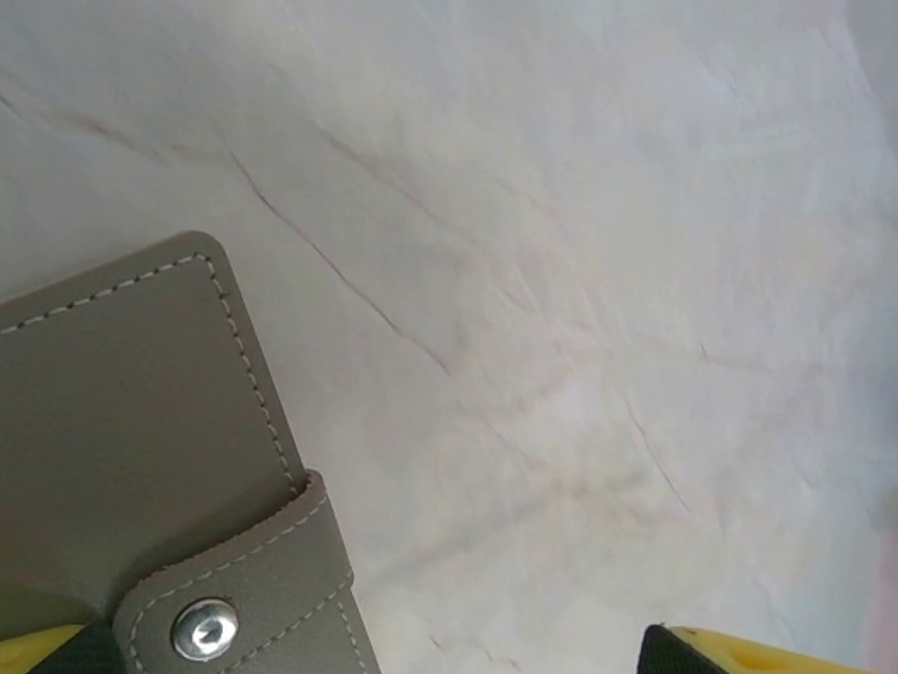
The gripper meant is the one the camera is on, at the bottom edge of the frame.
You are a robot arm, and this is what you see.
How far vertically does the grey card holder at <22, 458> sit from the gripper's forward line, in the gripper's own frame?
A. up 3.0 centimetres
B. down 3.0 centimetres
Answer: A
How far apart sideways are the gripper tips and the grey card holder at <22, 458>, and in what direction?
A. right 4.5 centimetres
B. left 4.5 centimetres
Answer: B
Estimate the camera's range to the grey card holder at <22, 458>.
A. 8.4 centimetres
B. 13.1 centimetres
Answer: A
